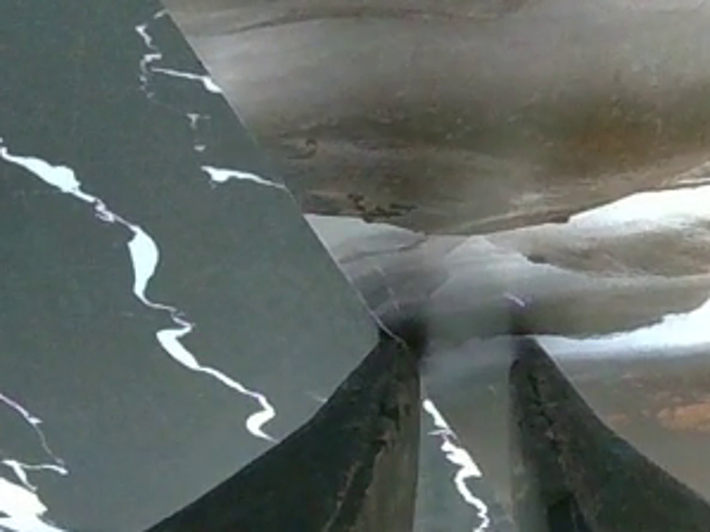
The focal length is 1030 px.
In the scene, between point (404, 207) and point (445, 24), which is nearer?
point (445, 24)

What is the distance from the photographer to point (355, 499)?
0.087 metres

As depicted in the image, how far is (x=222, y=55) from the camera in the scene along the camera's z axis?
4.23 inches

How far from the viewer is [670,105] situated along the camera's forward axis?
0.105 meters

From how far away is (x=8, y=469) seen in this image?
0.187 metres

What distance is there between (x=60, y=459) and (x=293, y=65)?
10.2cm

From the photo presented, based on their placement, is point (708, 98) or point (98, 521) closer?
point (708, 98)

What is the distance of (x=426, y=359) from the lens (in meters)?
0.149

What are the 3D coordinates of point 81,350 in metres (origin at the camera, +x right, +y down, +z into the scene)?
(-0.039, 0.012, 0.154)

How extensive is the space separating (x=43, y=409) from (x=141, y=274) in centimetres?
4.4

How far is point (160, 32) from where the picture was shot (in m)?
0.106

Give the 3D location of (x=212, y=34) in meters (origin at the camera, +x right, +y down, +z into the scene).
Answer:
(-0.014, -0.023, 0.105)

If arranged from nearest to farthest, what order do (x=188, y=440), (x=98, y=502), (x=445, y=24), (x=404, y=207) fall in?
(x=445, y=24) → (x=404, y=207) → (x=188, y=440) → (x=98, y=502)

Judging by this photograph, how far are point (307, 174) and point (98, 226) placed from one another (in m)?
0.029

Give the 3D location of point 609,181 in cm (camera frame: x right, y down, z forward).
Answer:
(2.9, -1.0, 11.6)

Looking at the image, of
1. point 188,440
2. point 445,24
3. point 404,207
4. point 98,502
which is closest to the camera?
point 445,24

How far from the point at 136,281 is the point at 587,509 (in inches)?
3.01

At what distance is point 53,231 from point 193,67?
1.38 inches

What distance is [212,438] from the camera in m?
0.172

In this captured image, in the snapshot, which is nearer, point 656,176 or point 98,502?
point 656,176

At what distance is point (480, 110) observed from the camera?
4.31 inches

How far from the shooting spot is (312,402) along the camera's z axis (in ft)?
0.526

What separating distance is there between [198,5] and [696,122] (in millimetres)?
53
